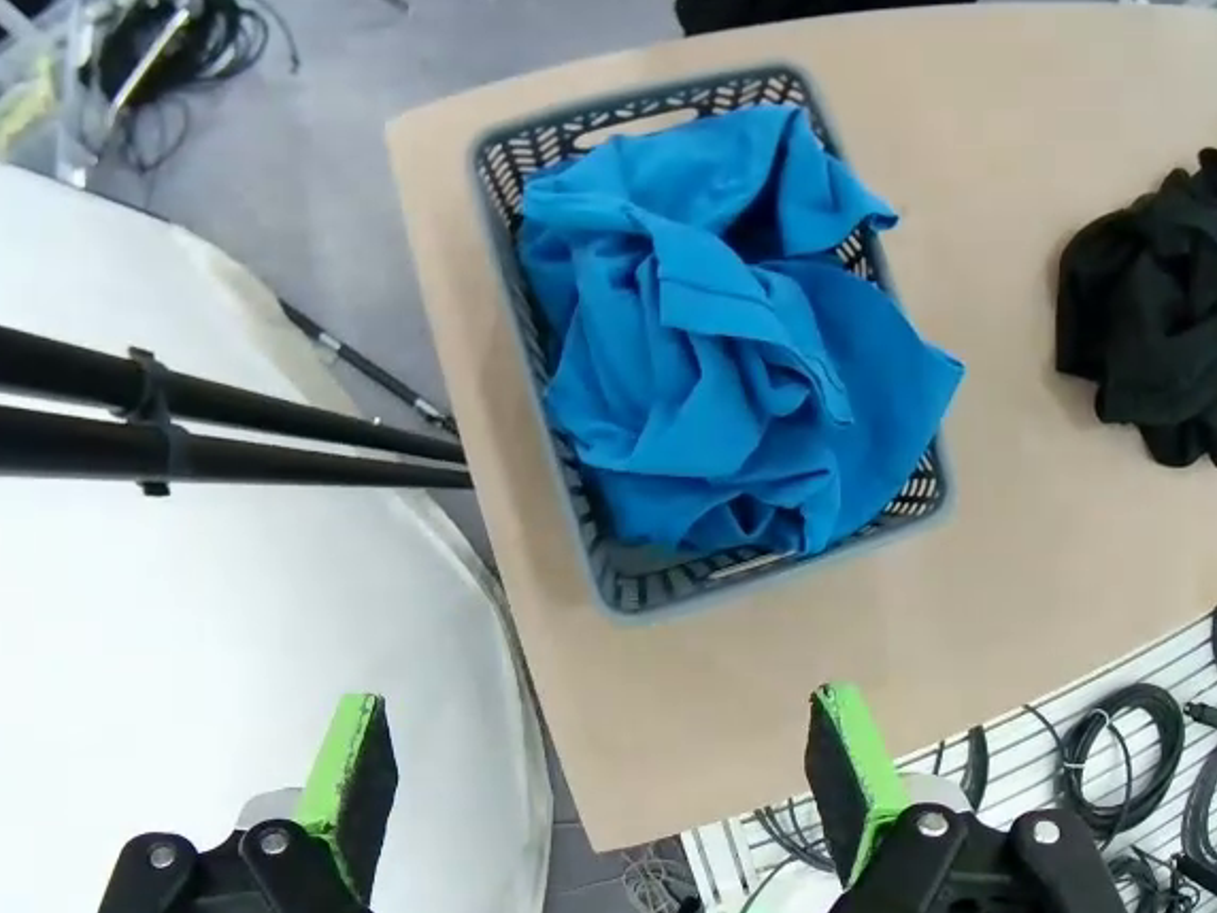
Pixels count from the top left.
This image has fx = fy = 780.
<question>In terms of depth, which comes first from the camera: the black garment at (1162, 303) or the blue garment at (732, 337)? Reply in plain English.</question>
<answer>For the black garment at (1162, 303) versus the blue garment at (732, 337), closer to the camera is the blue garment.</answer>
<question>Quick one: is the blue garment at (732, 337) under 10 centimetres wide?</question>
<answer>no</answer>
